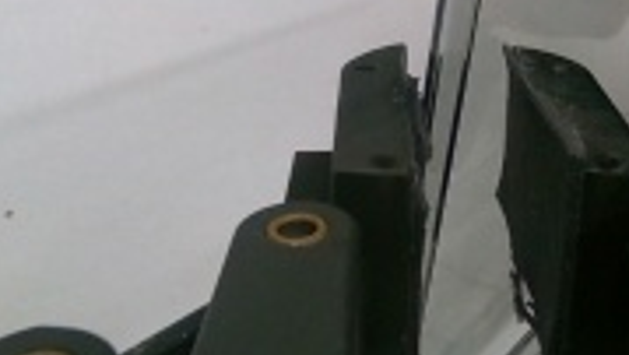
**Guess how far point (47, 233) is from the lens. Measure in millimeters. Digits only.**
206

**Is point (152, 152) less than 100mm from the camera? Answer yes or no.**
No

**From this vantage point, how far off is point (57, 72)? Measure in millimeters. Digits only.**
250

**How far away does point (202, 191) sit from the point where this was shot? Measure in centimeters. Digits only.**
22.9

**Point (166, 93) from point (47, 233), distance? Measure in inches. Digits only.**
2.7

